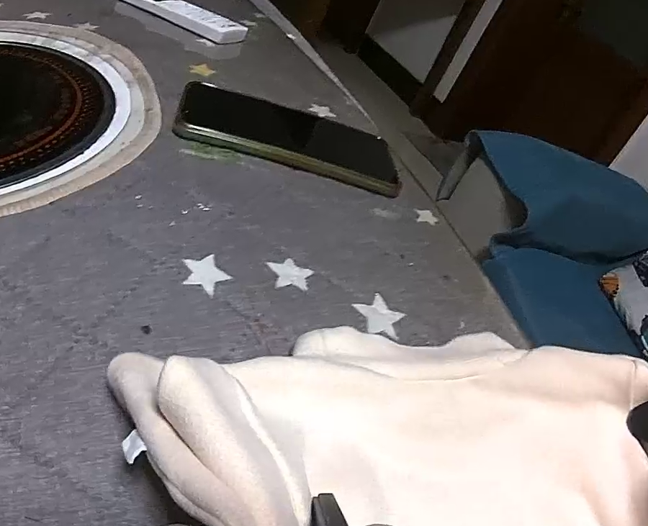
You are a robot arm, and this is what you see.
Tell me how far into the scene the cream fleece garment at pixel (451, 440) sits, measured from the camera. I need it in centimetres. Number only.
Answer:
19.9
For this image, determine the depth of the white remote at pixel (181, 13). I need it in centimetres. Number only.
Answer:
50.1
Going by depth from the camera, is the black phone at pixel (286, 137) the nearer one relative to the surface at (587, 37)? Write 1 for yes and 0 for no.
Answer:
1
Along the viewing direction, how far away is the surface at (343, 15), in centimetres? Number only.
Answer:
305.4
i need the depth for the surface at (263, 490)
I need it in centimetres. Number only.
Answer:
13.6
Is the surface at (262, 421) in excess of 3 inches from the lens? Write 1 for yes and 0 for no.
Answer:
1
